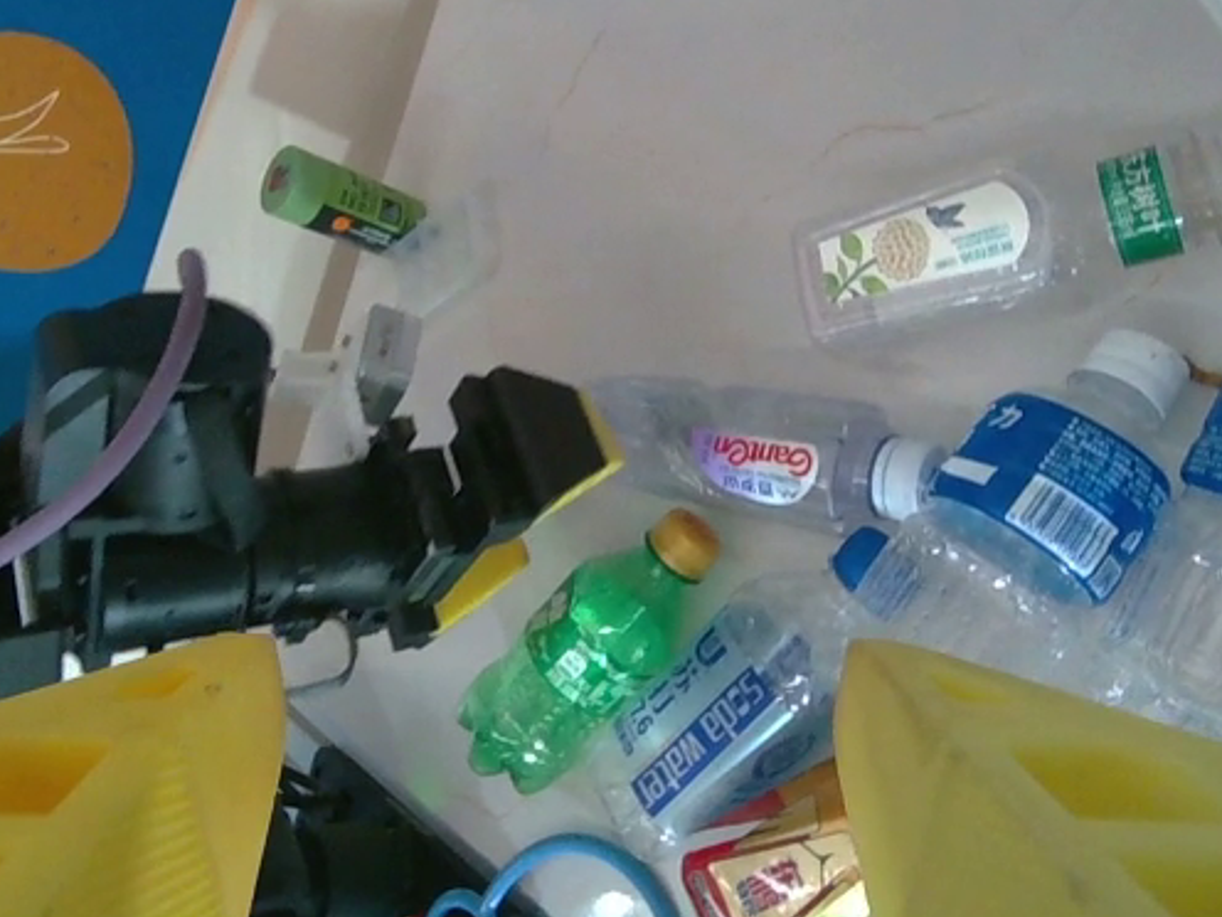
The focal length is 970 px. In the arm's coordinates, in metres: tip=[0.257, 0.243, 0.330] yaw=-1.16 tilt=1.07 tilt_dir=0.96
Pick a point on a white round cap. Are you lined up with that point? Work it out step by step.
White round cap: pixel (1129, 356)
Where the gripper would land, going straight down: (1198, 713)
Error right in the picture ≈ -0.002 m
Error up in the picture ≈ 0.115 m
Picture right, in the arm's axes = (cos(yaw), sin(yaw)) = (cos(-1.16), sin(-1.16)) = (0.399, -0.917)
Picture up, in the arm's axes = (-sin(yaw), cos(yaw)) = (0.917, 0.399)
Move = error right × picture right + error up × picture up = -0.002 × (0.399, -0.917) + 0.115 × (0.917, 0.399) = (0.105, 0.048) m
Goal = tip + move = (0.257, 0.243) + (0.105, 0.048) = (0.362, 0.291) m
Length of the move = √(0.105² + 0.048²) = 0.115 m
Lined up (within 0.02 m)? 0.115 ≥ 0.02, so no
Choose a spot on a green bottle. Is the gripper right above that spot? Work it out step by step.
Green bottle: pixel (604, 634)
Where the gripper would land, going straight down: (1198, 713)
Error right in the picture ≈ -0.224 m
Error up in the picture ≈ 0.034 m
Picture right, in the arm's axes = (cos(yaw), sin(yaw)) = (cos(-1.16), sin(-1.16)) = (0.399, -0.917)
Picture up, in the arm's axes = (-sin(yaw), cos(yaw)) = (0.917, 0.399)
Move = error right × picture right + error up × picture up = -0.224 × (0.399, -0.917) + 0.034 × (0.917, 0.399) = (-0.058, 0.219) m
Goal = tip + move = (0.257, 0.243) + (-0.058, 0.219) = (0.199, 0.462) m
Length of the move = √((-0.058)² + 0.219²) = 0.227 m
Lined up (within 0.02 m)? 0.227 ≥ 0.02, so no
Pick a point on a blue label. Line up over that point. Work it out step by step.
Blue label: pixel (1035, 467)
Where the gripper would land, going straight down: (1198, 713)
Error right in the picture ≈ -0.028 m
Error up in the picture ≈ 0.073 m
Picture right, in the arm's axes = (cos(yaw), sin(yaw)) = (cos(-1.16), sin(-1.16)) = (0.399, -0.917)
Picture up, in the arm's axes = (-sin(yaw), cos(yaw)) = (0.917, 0.399)
Move = error right × picture right + error up × picture up = -0.028 × (0.399, -0.917) + 0.073 × (0.917, 0.399) = (0.056, 0.055) m
Goal = tip + move = (0.257, 0.243) + (0.056, 0.055) = (0.313, 0.298) m
Length of the move = √(0.056² + 0.055²) = 0.078 m
Lined up before moving (within 0.02 m)? 0.078 ≥ 0.02, so no
